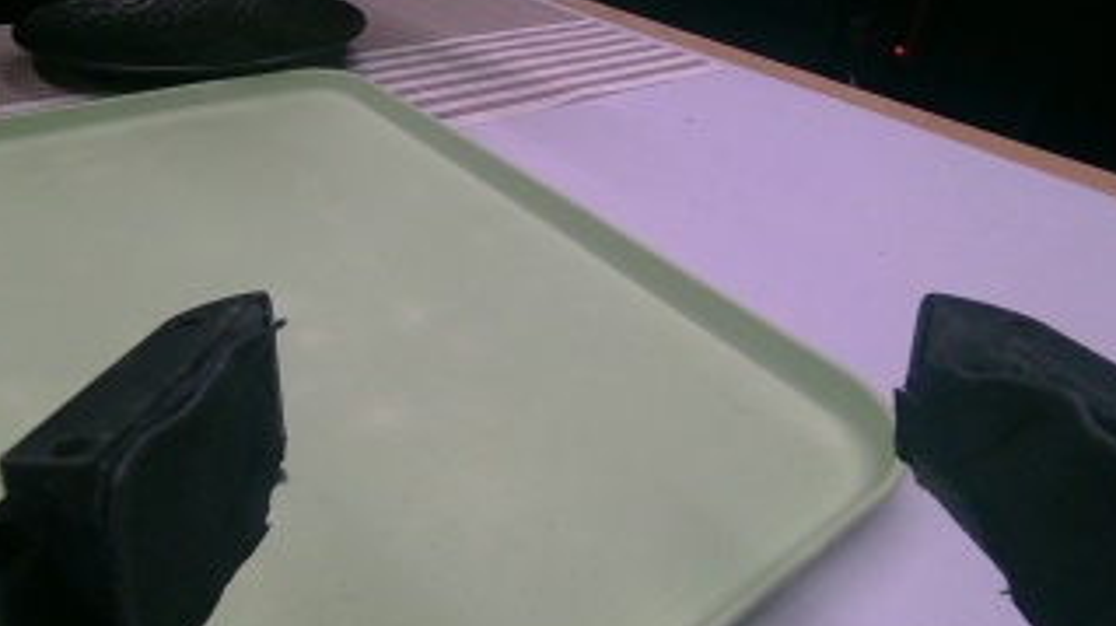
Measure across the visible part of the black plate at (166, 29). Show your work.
Real span ~ 21.0 cm
Edge pixels: (15, 33), (358, 33)
Span in the image = 358 - 15 = 343 px
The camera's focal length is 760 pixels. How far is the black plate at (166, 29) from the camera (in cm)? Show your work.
Distance = focal length * real span / span in the image = 760 * 21.0 / 343 = 46.5 cm
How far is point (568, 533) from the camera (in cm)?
19.0
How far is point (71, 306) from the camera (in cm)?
25.8
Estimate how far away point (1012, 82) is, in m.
1.422
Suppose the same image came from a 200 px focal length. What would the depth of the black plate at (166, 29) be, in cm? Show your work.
Distance = focal length * real span / span in the image = 200 * 21.0 / 343 = 12.2 cm
